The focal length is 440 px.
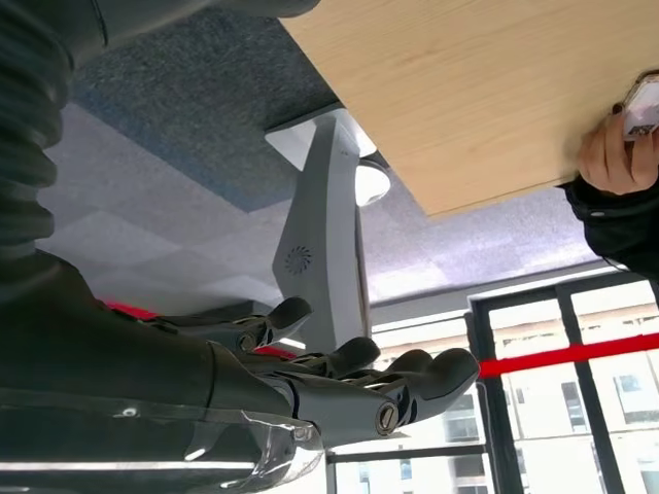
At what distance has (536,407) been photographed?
3003 millimetres

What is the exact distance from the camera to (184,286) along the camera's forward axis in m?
2.92

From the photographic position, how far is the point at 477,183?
21.92 inches

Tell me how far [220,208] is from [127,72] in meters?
0.80

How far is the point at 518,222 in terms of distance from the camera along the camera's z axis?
7.710 feet

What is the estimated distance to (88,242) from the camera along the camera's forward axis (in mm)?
2300

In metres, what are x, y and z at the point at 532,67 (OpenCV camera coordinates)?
(0.181, -0.160, 0.386)

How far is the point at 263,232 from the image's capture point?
2.26 meters

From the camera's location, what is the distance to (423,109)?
431 millimetres

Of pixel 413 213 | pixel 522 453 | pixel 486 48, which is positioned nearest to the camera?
pixel 486 48

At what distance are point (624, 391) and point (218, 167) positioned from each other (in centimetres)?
288.1

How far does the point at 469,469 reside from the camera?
10.069ft

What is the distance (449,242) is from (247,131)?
56.22 inches

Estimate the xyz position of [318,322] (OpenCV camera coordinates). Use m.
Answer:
(-0.028, 0.210, 1.233)

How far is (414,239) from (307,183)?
3.898 ft

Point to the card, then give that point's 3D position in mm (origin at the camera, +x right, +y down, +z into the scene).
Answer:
[655,99], at (314, -143, 409)

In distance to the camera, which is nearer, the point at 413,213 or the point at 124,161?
the point at 124,161

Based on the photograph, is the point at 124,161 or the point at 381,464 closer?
the point at 124,161
